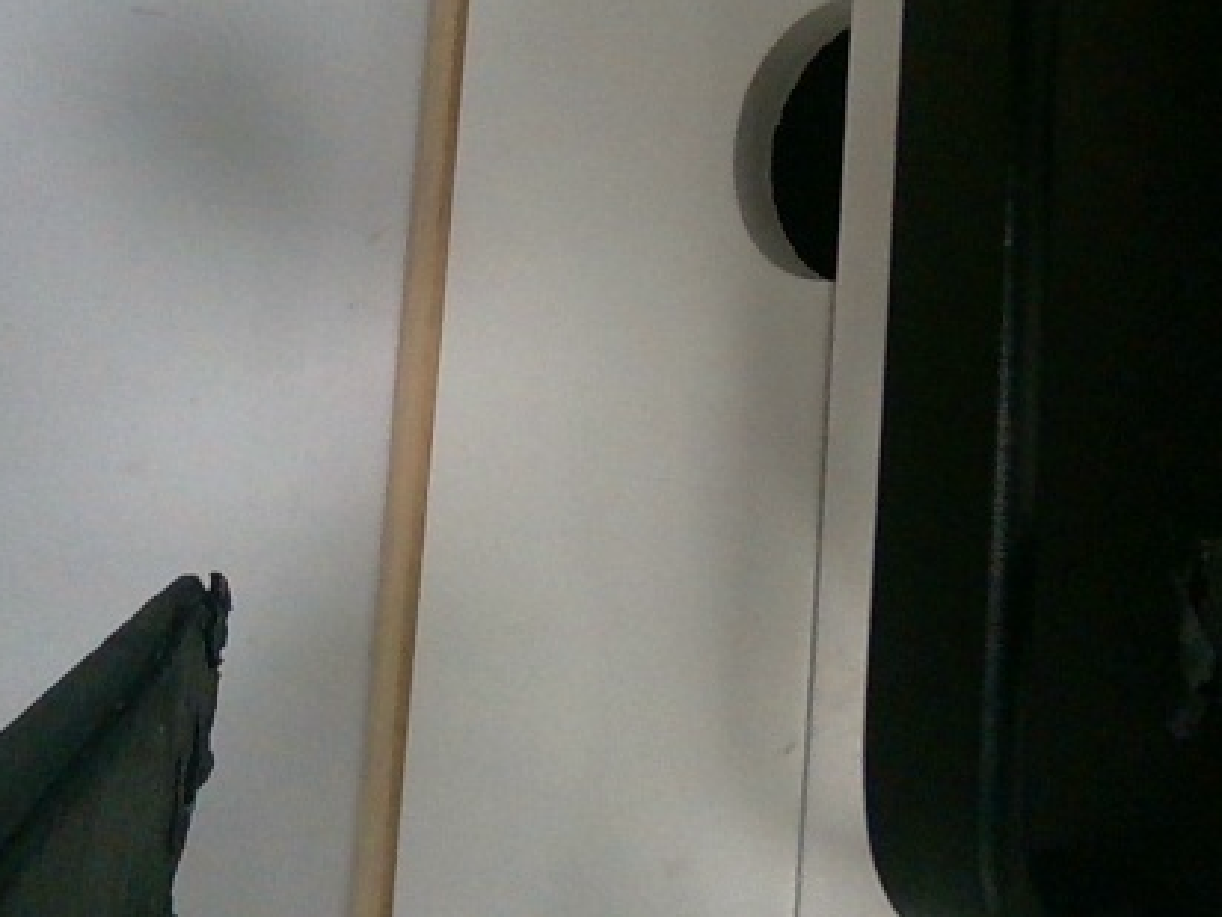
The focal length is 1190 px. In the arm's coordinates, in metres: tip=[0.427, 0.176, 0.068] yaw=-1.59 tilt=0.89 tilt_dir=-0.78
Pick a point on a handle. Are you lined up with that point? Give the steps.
Handle: at (1063, 336)
Where the gripper would land, going straight down: (61, 478)
Error right in the picture: about 0.029 m
Error up in the picture: about 0.022 m
Picture right, in the arm's axes = (cos(yaw), sin(yaw)) = (cos(-1.59), sin(-1.59)) = (-0.019, -1.000)
Picture up, in the arm's axes = (-sin(yaw), cos(yaw)) = (1.000, -0.019)
Move = error right * picture right + error up * picture up = 0.029 * (-0.019, -1.000) + 0.022 * (1.000, -0.019) = (0.021, -0.029) m
Target = tip + move = (0.427, 0.176) + (0.021, -0.029) = (0.448, 0.147) m
Distance to move = sqrt(0.021^2 + (-0.029)^2) = 0.036 m
Lined up (within 0.02 m)? 0.036 >= 0.02, so no
